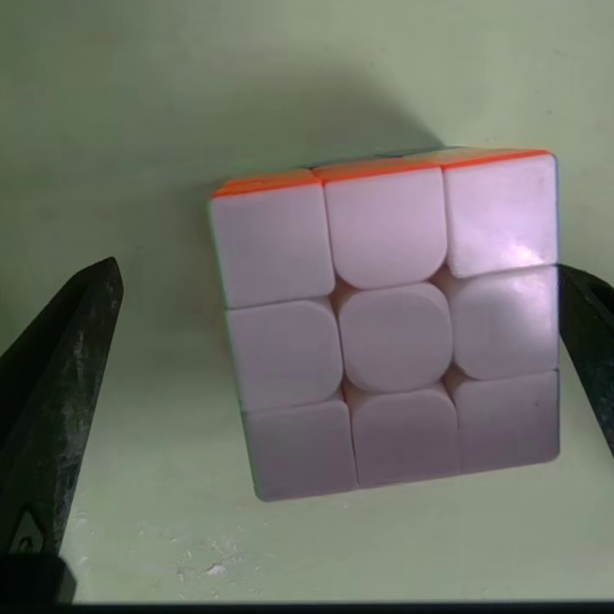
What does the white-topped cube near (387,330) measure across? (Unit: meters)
~0.019 meters

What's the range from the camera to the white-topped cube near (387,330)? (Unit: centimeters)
~9.5 centimeters

